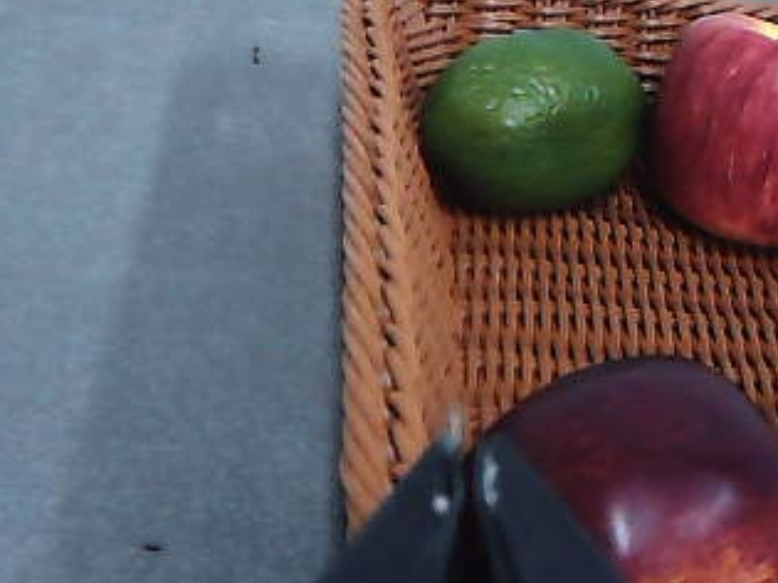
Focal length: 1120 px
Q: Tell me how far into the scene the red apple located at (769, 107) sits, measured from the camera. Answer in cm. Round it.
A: About 34 centimeters.
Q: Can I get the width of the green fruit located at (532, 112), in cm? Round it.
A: I'd say 7 centimeters.
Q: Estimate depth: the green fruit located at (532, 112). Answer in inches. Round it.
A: Roughly 13 inches from the viewpoint.
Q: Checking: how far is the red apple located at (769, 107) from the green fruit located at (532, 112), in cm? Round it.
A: It's about 7 centimeters.
